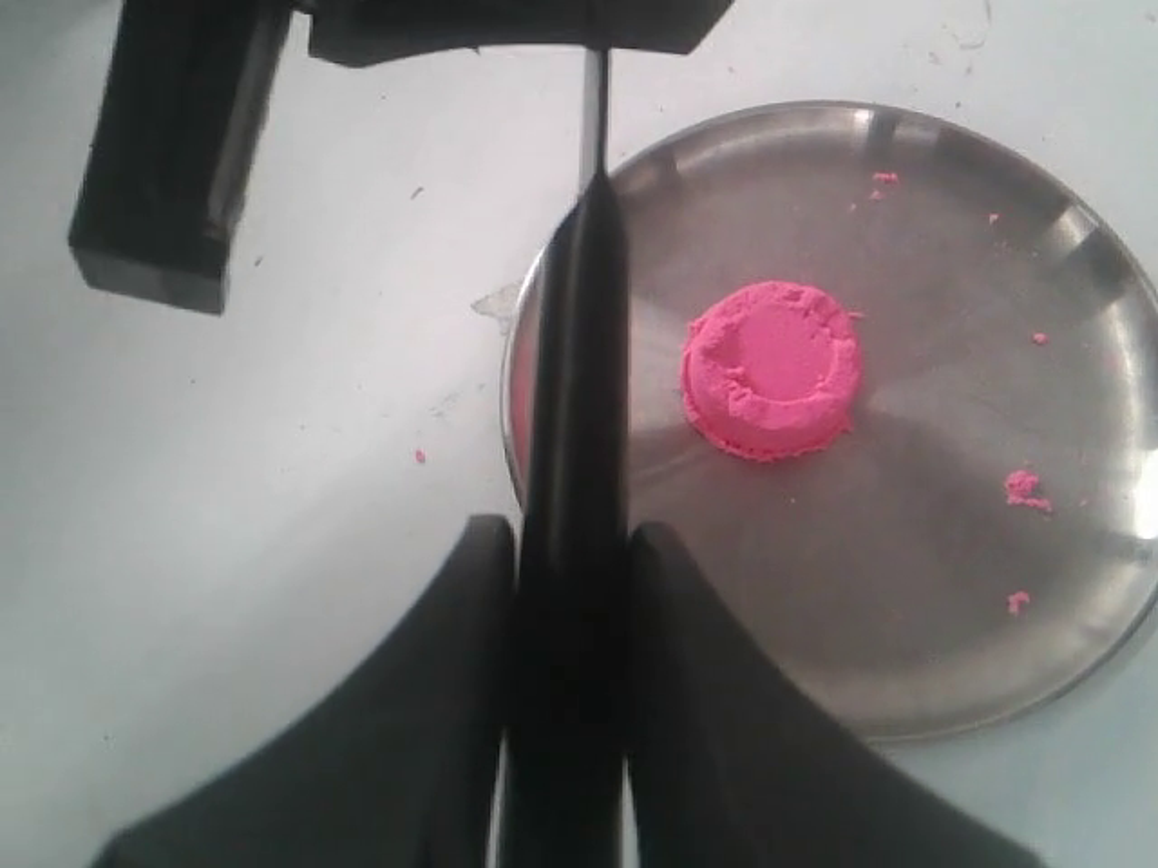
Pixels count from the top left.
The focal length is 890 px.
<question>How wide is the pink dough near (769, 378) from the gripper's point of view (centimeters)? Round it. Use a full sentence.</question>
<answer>Edge to edge, the pink dough near (769, 378) spans 7 centimeters.</answer>
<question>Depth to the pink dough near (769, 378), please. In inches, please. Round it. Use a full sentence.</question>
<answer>In this image, the depth of the pink dough near (769, 378) is roughly 14 inches.</answer>
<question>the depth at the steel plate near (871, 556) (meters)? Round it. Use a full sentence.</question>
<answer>The camera sees the steel plate near (871, 556) at a depth of 0.33 meters.</answer>
